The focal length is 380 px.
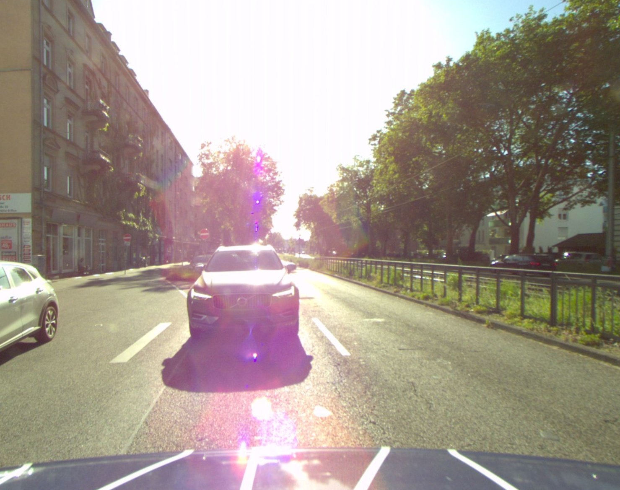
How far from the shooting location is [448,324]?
8490 mm

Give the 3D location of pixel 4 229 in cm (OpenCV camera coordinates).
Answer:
(-1577, -85, 1768)

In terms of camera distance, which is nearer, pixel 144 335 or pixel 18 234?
pixel 144 335

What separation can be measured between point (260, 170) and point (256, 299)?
55522 millimetres

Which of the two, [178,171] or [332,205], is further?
[332,205]

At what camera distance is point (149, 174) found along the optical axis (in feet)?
129

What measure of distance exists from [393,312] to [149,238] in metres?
34.7

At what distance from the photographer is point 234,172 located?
55967 millimetres

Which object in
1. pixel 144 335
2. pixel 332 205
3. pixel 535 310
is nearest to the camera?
pixel 144 335

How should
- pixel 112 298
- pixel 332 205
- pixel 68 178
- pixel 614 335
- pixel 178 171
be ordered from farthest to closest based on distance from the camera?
pixel 332 205, pixel 178 171, pixel 68 178, pixel 112 298, pixel 614 335

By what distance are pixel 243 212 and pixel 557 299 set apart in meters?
50.9

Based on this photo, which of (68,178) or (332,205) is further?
(332,205)

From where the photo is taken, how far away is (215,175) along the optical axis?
58128mm

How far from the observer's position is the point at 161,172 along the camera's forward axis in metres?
44.9

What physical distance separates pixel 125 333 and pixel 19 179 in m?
16.1

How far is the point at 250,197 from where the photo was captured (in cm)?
5672

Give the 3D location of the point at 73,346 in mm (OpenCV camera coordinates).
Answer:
(-4401, 1873, 6454)

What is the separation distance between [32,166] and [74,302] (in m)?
10.2

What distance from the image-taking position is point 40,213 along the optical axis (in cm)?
1867

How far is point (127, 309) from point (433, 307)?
858cm

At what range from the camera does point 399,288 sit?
45.8ft

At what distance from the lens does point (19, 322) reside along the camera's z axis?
17.4 ft

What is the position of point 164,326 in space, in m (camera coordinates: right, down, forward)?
(-3.32, 1.83, 8.19)
